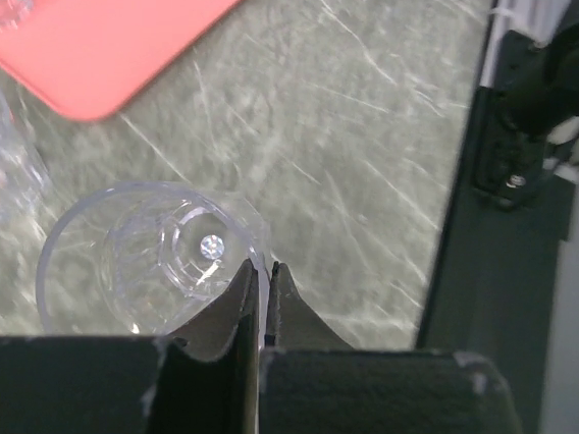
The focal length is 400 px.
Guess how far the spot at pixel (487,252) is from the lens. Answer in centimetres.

37.0 centimetres

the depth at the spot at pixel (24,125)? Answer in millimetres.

317 millimetres

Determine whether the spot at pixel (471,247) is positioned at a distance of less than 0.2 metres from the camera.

no

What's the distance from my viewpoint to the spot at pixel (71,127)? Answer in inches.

12.8 inches

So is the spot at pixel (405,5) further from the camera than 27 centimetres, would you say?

yes

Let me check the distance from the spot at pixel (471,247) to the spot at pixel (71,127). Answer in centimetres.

36.4 centimetres

